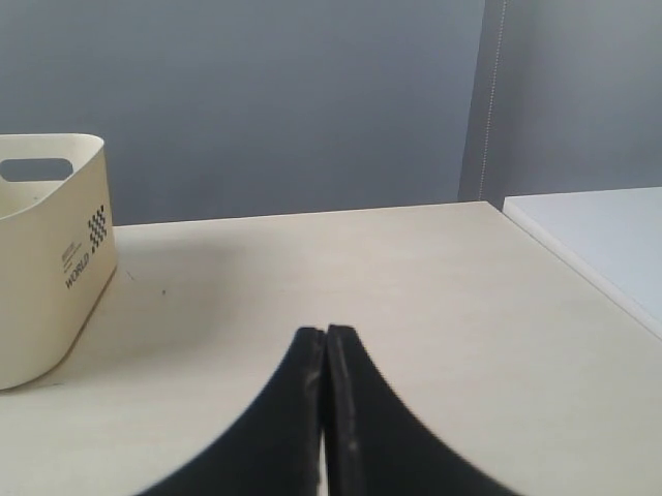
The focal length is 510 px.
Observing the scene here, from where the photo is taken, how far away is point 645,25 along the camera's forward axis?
2.941 feet

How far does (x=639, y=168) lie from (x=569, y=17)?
1.121ft

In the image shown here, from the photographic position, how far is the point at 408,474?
6.3 cm

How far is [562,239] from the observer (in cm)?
61.4

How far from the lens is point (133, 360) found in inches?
17.09

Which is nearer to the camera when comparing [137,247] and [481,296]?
[481,296]

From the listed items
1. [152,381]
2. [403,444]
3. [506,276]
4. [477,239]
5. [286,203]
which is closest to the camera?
[403,444]

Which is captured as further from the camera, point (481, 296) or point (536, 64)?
point (536, 64)

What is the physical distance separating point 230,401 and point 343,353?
31.9 cm

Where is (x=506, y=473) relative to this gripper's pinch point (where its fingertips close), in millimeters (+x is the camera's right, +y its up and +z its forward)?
(115, -128, 212)

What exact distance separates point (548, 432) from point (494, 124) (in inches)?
29.40

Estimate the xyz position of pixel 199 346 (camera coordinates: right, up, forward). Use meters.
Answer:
(-0.115, -0.105, 0.450)

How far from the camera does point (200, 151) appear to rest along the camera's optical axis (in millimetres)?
921

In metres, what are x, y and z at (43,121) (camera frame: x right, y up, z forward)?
(-0.474, 0.175, 0.855)

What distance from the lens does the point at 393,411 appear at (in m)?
0.081

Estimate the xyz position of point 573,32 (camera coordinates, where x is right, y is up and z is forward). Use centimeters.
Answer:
(43.6, 34.8, 91.9)

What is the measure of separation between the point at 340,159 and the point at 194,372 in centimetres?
62.3

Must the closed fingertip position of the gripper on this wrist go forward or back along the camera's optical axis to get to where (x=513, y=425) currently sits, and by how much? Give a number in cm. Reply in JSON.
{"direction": "forward", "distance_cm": 24.9}

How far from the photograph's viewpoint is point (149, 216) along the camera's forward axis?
95.9cm

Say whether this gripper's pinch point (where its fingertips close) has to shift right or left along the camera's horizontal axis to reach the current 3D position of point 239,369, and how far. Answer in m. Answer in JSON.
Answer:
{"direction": "left", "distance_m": 0.074}

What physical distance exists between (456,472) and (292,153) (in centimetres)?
90.8

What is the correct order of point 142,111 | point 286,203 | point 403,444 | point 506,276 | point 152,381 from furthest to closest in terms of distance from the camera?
point 286,203 → point 142,111 → point 506,276 → point 152,381 → point 403,444

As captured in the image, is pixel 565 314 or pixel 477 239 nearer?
pixel 565 314

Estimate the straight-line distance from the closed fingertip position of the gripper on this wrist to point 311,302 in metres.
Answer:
0.395

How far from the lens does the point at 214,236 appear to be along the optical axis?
65.1 cm

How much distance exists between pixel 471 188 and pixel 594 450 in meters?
0.758

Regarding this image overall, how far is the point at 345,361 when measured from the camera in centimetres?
9.7
